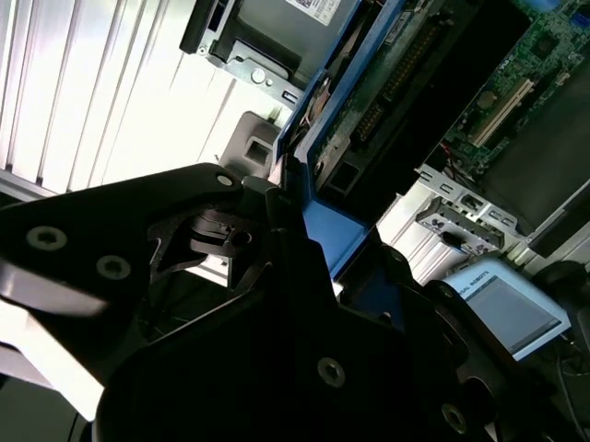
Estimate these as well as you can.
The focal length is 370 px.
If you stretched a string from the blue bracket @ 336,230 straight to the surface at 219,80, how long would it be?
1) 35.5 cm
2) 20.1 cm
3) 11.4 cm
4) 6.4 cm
1
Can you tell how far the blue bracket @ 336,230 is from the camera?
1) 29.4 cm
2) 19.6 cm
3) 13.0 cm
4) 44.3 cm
3
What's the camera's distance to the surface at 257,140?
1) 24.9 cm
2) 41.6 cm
2
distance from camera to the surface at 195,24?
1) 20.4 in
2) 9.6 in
2
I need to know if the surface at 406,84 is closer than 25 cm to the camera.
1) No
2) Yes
2
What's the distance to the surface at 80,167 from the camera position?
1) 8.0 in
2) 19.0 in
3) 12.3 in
2
